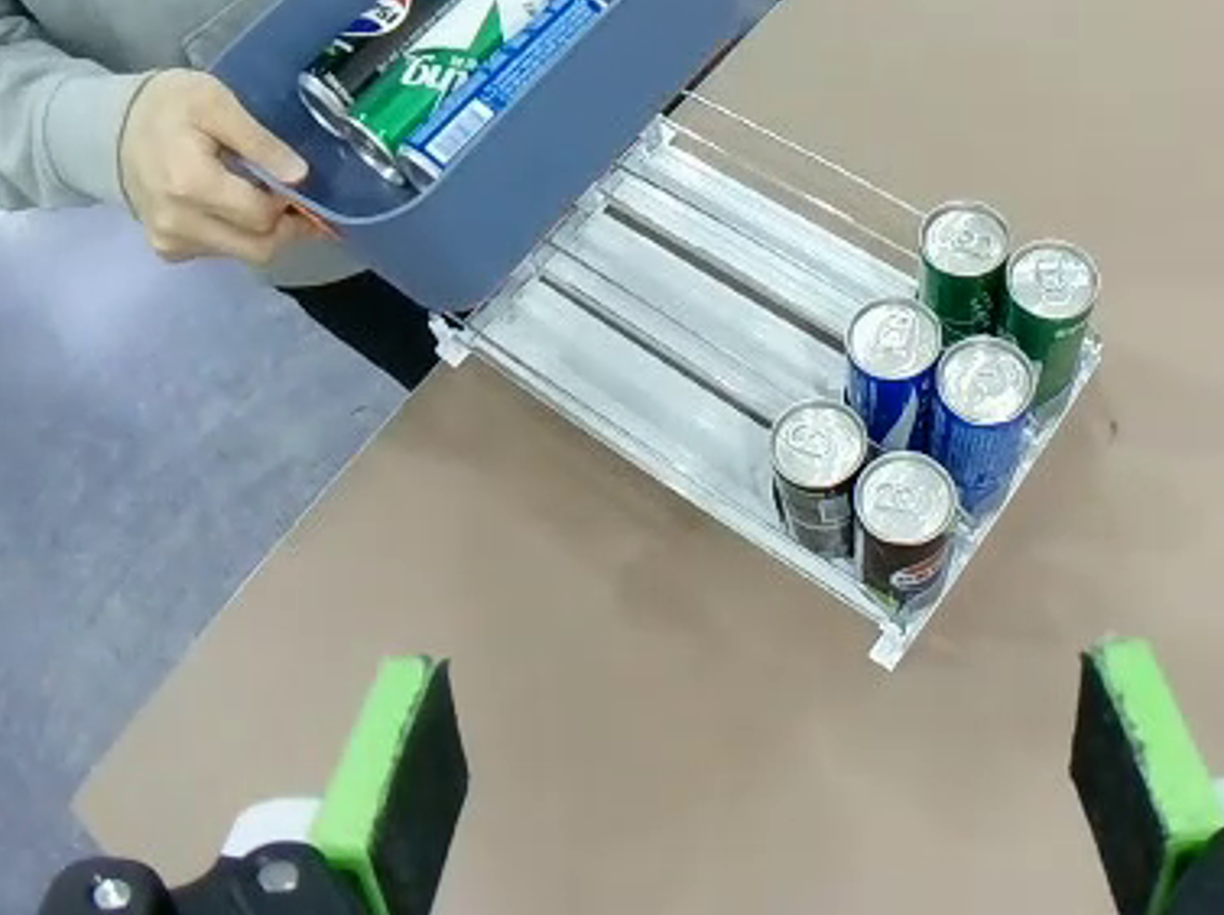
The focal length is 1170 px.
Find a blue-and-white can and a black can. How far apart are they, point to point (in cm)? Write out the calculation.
Blue-and-white can: at (891, 339), depth ≈ 61.5 cm
Black can: at (907, 507), depth ≈ 58.3 cm
Gap across the image ≈ 8.5 cm
Depth gap = 61.5 − 58.3 = 3.2 cm
Straight-line distance = √(gap across the image² + depth gap²) = √(8.5² + 3.2²) = 9.1 cm
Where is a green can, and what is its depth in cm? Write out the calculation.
Position in the image: (1050, 280)
Edge pixels: (1004, 322), (1089, 326)
Apparent size = √((1089 − 1004)² + (326 − 322)²) = 85 px
True size ≈ 4.7 cm
Depth = focal length × true size / apparent size = 1170 × 4.7 / 85 = 64.7 cm
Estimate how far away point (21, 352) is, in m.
1.910
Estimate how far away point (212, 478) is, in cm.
175.3
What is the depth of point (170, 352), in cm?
188.8
